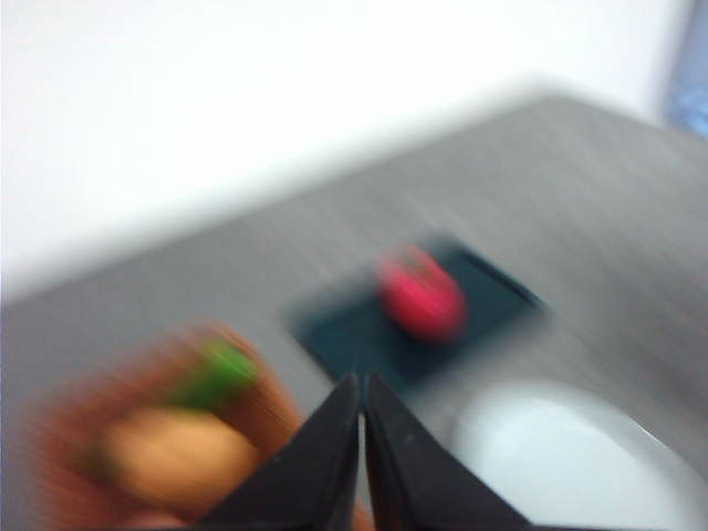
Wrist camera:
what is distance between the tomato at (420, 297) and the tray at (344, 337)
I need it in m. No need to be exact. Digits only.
0.10
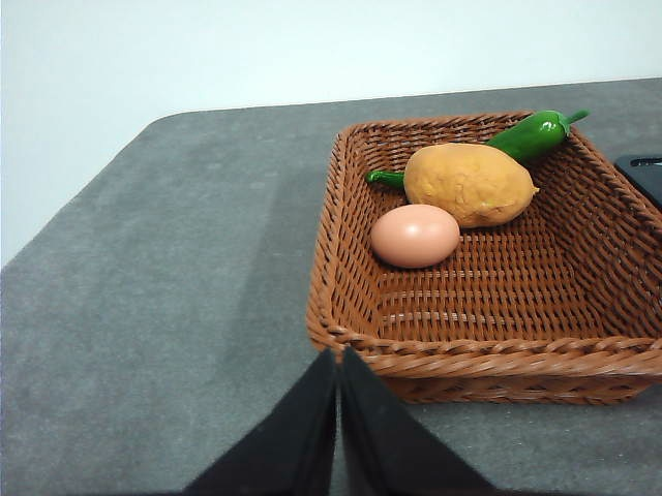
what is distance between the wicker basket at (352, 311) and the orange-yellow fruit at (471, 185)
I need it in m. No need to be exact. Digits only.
0.13
